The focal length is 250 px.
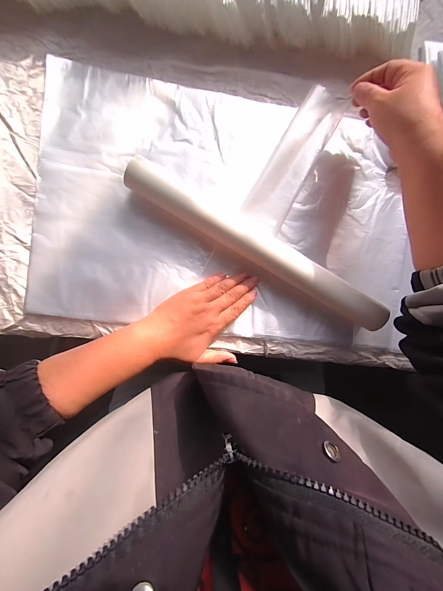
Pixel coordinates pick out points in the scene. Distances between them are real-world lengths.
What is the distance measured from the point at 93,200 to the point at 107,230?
1.58 inches

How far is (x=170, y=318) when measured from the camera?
0.291m

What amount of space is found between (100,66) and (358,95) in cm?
31.1

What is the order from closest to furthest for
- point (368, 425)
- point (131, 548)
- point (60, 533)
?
point (131, 548) < point (60, 533) < point (368, 425)

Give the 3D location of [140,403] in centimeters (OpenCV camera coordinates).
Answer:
(-7.1, 9.5, 21.9)

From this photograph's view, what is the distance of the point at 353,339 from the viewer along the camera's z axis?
35.0cm

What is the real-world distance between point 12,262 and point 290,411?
34.7cm

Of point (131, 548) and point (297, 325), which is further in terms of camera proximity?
point (297, 325)

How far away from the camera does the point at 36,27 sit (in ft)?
0.965

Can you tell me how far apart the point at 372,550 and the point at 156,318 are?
246 mm

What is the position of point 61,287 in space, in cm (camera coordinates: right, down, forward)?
(-19.6, -1.0, 30.4)

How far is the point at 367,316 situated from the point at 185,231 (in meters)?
0.262

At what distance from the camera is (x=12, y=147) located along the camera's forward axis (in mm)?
297

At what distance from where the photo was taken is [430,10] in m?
0.352

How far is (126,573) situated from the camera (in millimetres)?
105

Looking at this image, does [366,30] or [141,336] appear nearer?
[141,336]

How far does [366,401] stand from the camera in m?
0.588

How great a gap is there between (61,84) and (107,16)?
106mm

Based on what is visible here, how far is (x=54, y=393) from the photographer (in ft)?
0.767

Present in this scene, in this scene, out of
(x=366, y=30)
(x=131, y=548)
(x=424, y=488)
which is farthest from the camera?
(x=366, y=30)

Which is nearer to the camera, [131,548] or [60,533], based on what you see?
[131,548]

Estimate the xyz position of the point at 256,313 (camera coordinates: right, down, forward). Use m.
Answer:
(0.048, 0.024, 0.333)

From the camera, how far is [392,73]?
0.263 meters
